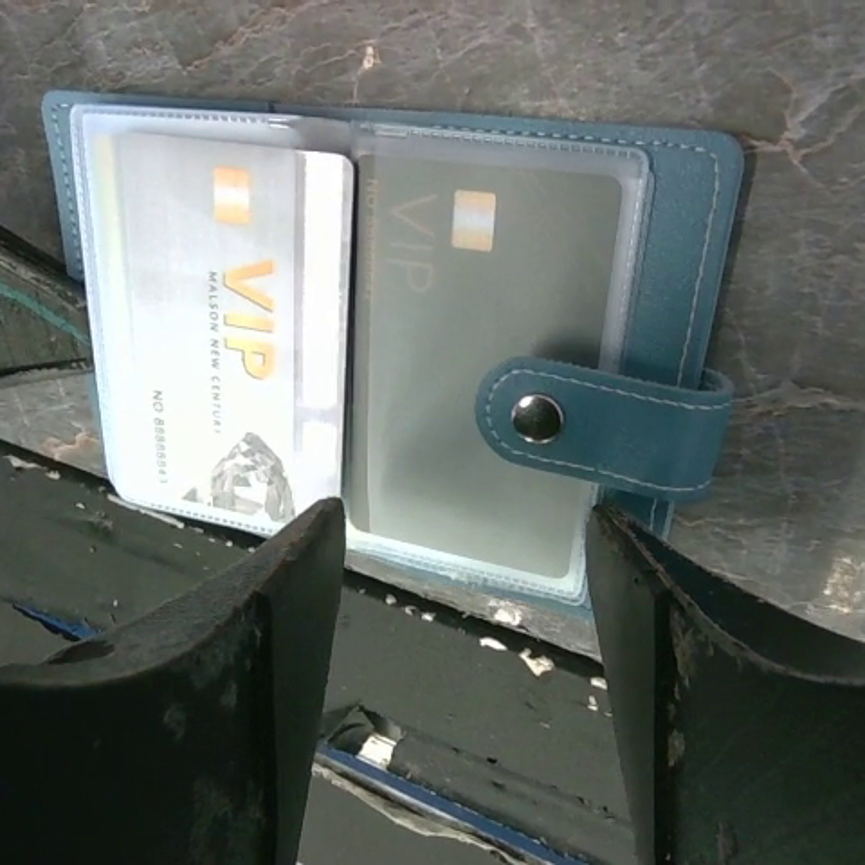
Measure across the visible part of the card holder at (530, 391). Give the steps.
Real size ~ 10.1 cm
Opposite edges: (368, 553), (396, 111)
Size in pixels = sqrt((396 - 368)**2 + (553 - 111)**2) = 443 px
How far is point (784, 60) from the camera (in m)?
0.116
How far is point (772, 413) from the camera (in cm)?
13.4
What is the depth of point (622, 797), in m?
0.176
